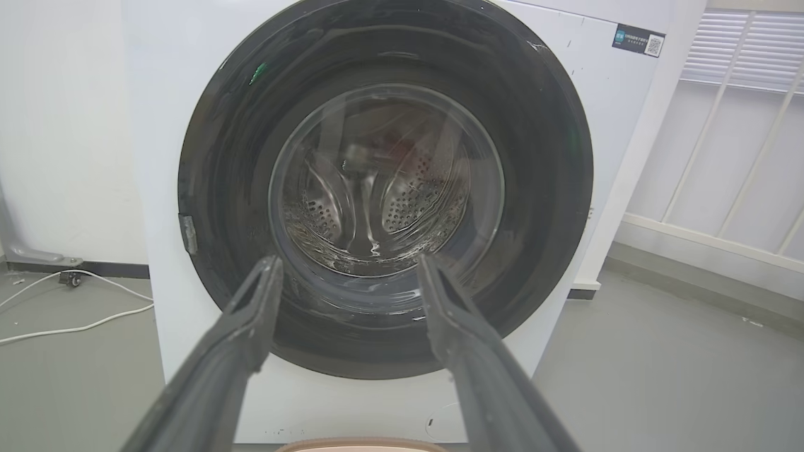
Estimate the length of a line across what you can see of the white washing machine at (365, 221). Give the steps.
Actual span ≈ 55.2 cm
Endpoints: (146, 221), (590, 221)
Span in the image = 590 - 146 = 444 px
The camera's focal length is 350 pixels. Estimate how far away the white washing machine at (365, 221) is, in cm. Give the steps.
Depth = focal length · actual span / span in the image = 350 · 55.2 / 444 = 43.5 cm
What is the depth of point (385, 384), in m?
0.574
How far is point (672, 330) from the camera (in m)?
1.157
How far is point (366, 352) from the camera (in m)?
0.503
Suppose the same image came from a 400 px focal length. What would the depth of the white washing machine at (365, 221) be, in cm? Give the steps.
Depth = focal length · actual span / span in the image = 400 · 55.2 / 444 = 49.7 cm
